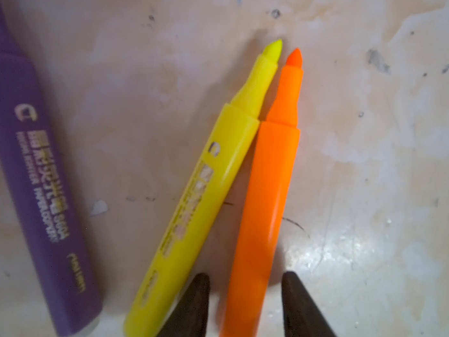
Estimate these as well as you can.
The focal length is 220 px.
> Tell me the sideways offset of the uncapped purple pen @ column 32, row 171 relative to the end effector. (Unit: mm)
left 71
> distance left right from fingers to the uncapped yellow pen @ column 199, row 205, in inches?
left 0.6
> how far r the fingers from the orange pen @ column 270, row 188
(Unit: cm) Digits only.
4.7
